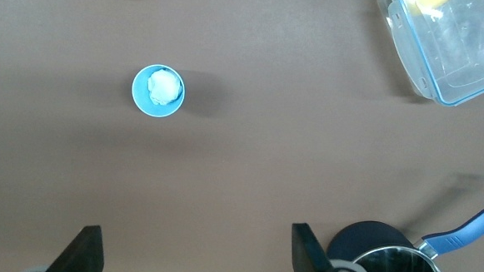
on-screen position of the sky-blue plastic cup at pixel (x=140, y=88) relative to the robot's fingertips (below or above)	Above
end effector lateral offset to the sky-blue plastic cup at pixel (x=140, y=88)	Left by 4 inches
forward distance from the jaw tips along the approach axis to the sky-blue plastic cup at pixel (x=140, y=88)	14 inches
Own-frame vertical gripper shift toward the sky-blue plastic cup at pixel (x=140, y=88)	Up
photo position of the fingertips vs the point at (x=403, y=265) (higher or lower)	Higher
